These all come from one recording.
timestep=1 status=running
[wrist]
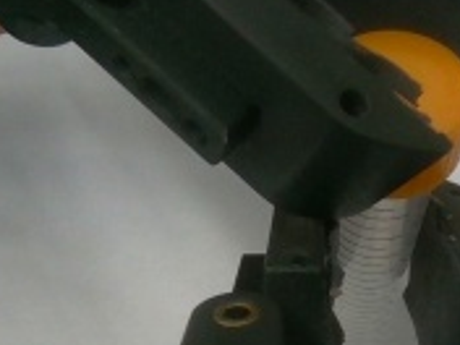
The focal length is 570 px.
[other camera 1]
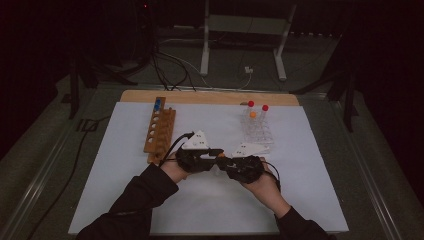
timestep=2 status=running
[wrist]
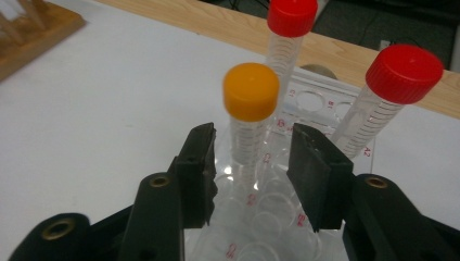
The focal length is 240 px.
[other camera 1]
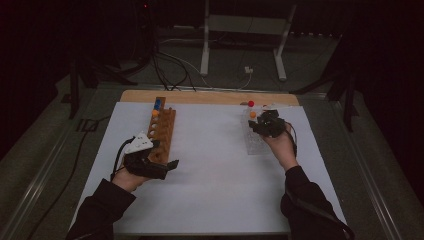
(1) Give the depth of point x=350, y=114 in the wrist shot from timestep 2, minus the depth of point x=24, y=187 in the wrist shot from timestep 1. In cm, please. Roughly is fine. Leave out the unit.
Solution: -15
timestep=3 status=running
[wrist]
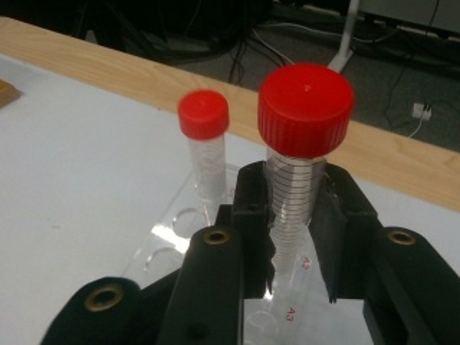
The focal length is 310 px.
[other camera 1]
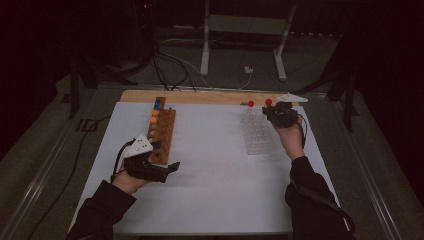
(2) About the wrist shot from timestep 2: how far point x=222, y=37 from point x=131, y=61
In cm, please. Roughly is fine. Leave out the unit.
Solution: 12
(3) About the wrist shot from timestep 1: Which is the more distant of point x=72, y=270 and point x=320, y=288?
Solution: point x=72, y=270
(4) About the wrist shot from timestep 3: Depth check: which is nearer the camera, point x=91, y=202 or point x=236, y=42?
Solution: point x=91, y=202
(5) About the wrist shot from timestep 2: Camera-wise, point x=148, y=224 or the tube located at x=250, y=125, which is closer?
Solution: point x=148, y=224
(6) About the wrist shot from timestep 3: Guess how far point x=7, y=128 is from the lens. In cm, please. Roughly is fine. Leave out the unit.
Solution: 32
